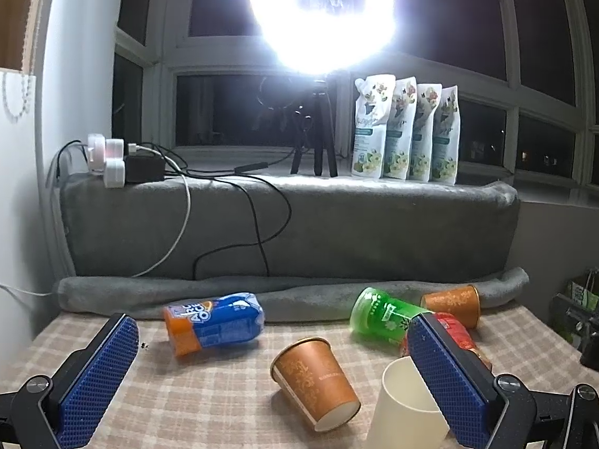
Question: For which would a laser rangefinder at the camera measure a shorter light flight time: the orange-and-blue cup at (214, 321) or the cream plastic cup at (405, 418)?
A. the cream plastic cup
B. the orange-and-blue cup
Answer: A

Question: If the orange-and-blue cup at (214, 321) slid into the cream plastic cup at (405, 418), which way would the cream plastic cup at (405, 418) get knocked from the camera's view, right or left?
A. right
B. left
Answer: A

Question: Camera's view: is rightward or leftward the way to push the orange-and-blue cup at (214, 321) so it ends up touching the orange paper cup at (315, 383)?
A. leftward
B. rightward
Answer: B

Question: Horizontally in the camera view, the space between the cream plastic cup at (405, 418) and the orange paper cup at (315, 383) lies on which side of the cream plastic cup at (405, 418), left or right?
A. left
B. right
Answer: A

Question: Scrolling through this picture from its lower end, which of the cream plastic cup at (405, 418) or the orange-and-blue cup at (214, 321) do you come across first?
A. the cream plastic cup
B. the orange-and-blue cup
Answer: A

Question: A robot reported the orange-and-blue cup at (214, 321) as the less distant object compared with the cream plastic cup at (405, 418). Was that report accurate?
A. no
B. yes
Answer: A

